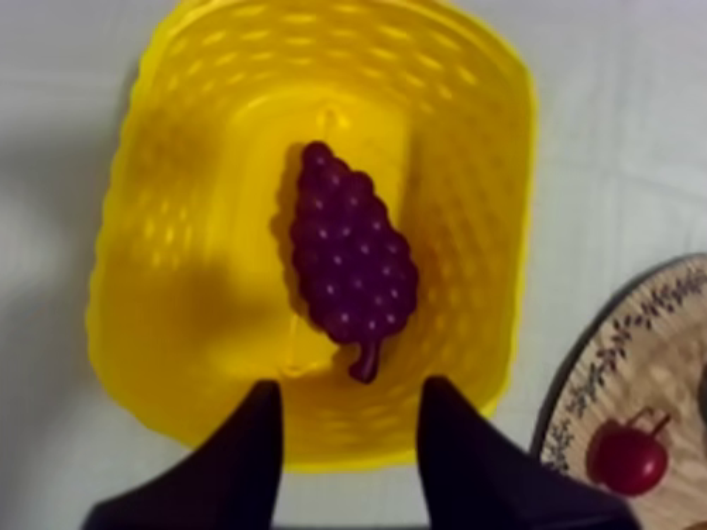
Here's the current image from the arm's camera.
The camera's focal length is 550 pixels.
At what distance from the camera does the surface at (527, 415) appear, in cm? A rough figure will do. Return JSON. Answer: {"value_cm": 35}
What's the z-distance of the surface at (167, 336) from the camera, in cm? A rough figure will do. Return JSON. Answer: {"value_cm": 28}
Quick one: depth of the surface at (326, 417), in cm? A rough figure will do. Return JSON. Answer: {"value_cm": 28}
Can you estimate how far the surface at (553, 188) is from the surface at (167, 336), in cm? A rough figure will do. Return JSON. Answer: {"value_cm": 27}
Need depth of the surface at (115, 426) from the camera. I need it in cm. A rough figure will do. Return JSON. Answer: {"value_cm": 33}
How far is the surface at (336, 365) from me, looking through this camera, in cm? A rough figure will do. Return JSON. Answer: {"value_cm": 33}
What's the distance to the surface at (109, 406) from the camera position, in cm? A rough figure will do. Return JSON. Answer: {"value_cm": 33}
